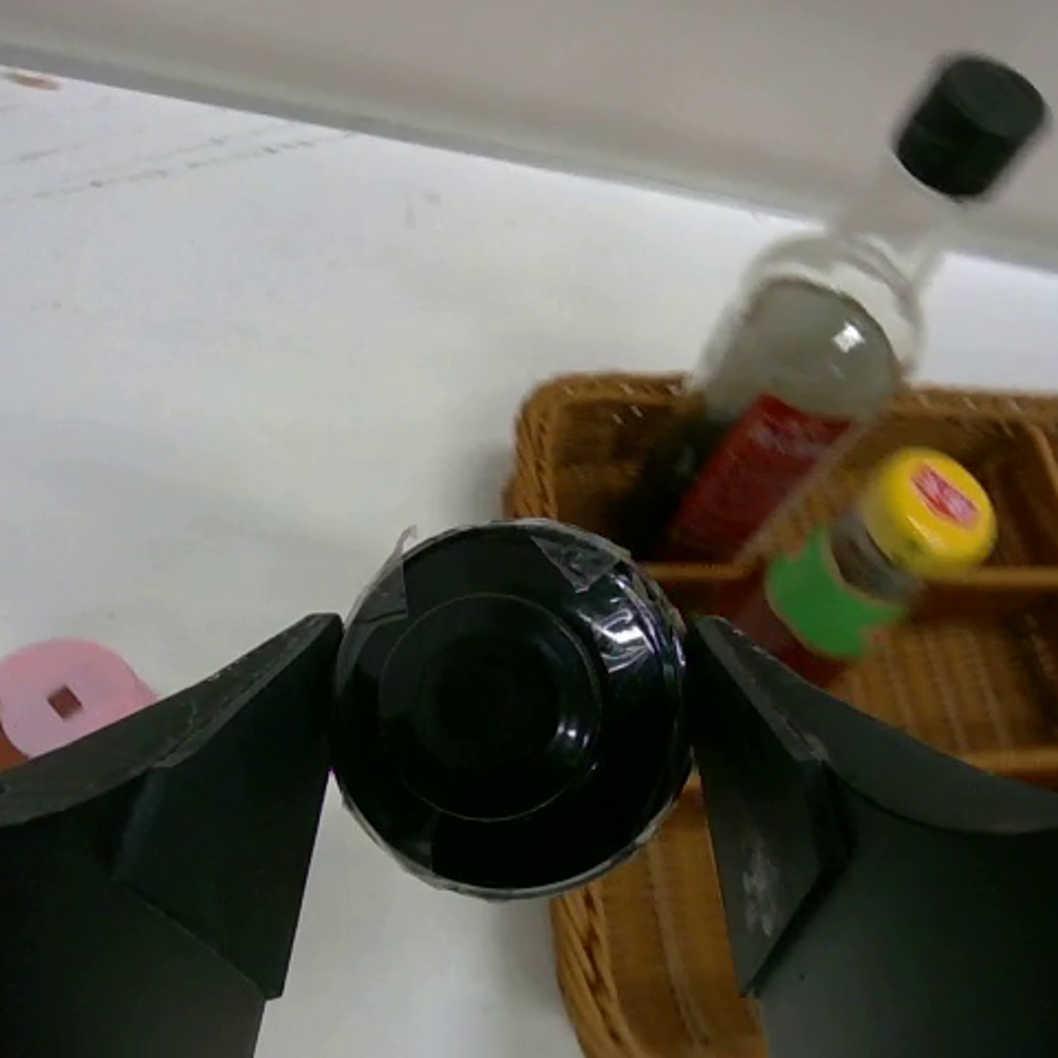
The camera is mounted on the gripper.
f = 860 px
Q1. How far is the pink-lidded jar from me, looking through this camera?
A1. It's roughly 25.0 cm from the lens.

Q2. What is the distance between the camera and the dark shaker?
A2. I'd say 12.3 cm.

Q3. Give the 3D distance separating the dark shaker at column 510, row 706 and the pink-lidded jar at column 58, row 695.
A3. Best guess: 18.9 cm.

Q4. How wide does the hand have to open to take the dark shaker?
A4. I'd say 5.3 cm.

